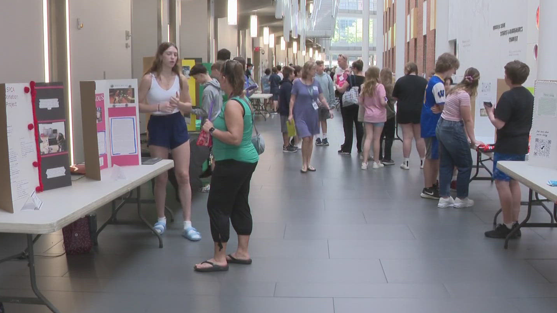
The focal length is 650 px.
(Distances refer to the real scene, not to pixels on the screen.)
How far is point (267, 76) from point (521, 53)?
1182cm

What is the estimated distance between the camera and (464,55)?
1641 cm

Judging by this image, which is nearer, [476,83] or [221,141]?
[221,141]

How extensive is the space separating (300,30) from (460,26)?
13.5m

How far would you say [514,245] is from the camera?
559 centimetres

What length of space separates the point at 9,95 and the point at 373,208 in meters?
4.37

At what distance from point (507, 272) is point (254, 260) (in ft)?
6.37

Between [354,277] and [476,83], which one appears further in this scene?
[476,83]

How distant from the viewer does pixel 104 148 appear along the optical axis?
5.05m

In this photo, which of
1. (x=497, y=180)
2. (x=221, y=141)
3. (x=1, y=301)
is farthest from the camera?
(x=497, y=180)

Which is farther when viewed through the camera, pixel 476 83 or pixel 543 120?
pixel 476 83

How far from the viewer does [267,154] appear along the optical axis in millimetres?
11853

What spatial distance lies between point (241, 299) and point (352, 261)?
122 centimetres

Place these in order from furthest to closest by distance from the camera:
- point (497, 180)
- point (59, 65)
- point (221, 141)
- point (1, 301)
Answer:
1. point (59, 65)
2. point (497, 180)
3. point (221, 141)
4. point (1, 301)

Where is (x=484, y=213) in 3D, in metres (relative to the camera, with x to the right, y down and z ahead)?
(2.21, 0.61, 6.89)

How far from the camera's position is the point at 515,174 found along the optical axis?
5027mm

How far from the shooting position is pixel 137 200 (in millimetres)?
5942

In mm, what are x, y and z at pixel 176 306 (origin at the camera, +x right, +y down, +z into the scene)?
(-644, 952, 4132)

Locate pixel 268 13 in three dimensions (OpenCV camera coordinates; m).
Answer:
(-0.35, -4.87, 22.14)

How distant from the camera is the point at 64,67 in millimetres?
7210

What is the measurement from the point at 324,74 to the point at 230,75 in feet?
25.7

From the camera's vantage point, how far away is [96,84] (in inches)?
195

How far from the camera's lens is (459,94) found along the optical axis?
261 inches
